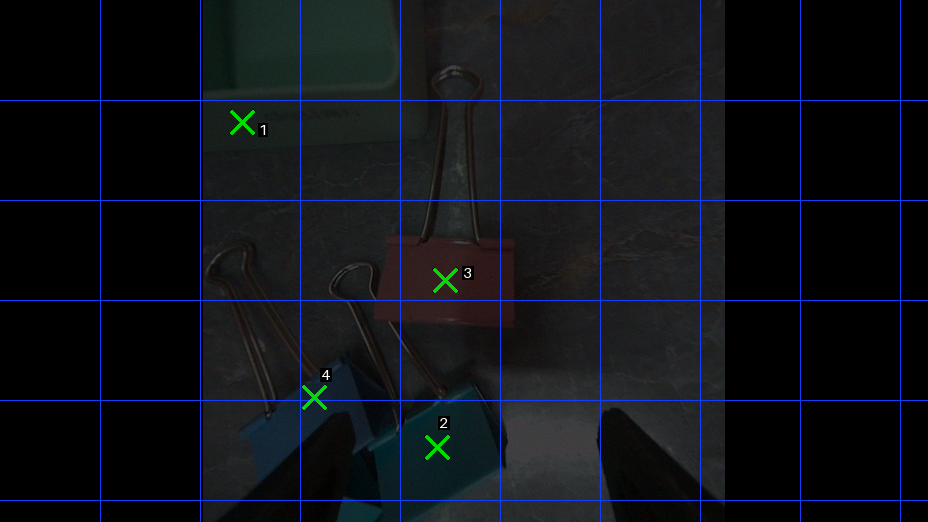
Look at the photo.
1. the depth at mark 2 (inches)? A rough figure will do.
5
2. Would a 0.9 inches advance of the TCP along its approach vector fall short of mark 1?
yes
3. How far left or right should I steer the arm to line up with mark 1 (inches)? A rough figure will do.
left by 3
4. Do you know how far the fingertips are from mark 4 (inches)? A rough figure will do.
3
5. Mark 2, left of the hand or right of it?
left
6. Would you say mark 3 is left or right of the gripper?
left
